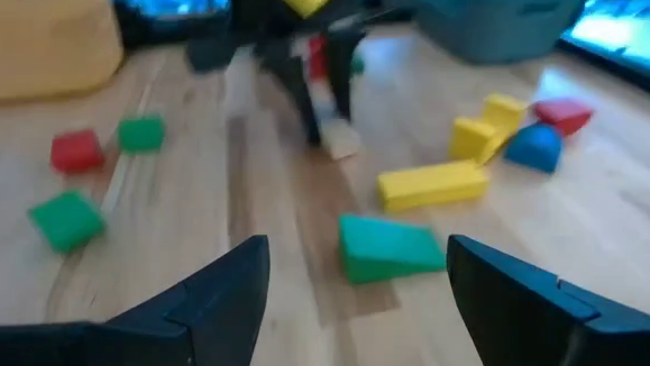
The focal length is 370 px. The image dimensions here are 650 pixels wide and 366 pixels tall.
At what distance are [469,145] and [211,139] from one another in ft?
0.696

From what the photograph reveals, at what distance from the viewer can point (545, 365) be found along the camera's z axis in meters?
0.065

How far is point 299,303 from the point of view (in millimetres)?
193

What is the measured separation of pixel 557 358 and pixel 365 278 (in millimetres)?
140

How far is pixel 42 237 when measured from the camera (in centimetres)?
23.6

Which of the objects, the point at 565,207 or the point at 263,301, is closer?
the point at 263,301

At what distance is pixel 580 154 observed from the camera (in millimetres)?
288

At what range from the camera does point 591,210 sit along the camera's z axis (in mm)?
240

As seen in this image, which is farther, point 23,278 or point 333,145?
point 333,145

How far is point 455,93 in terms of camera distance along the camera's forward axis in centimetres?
37.3

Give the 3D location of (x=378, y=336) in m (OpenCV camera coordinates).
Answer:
(0.026, 0.075, 0.178)

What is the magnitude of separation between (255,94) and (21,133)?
0.217m

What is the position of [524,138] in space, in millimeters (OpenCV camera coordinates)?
(151, -33, 275)

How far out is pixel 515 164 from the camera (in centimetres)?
28.0

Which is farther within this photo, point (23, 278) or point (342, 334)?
point (23, 278)

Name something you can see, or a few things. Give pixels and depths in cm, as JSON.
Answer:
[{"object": "green block", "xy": [388, 248], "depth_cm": 19.9}]

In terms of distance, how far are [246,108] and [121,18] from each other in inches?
10.11

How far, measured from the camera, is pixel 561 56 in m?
0.439
